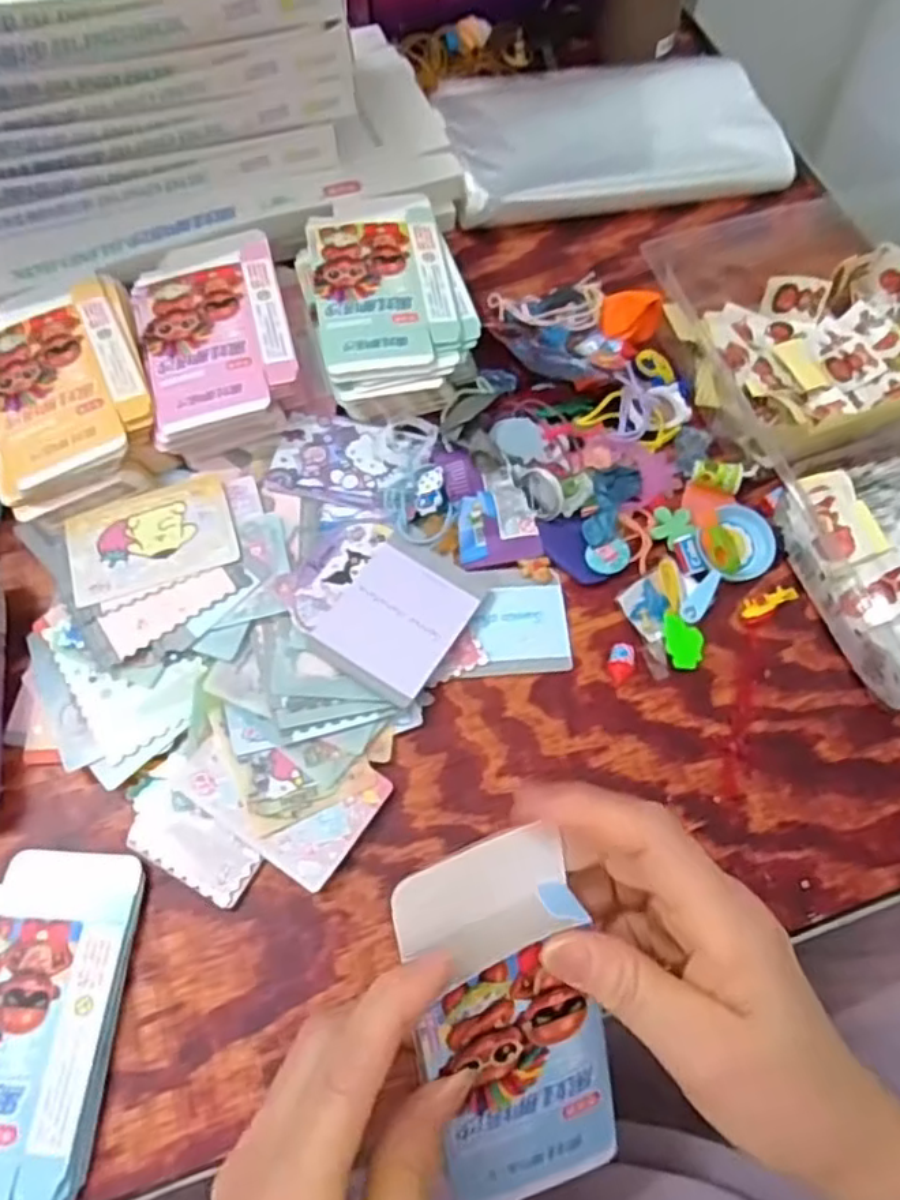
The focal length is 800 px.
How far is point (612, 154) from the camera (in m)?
0.60
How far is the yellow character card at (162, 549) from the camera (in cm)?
44.2
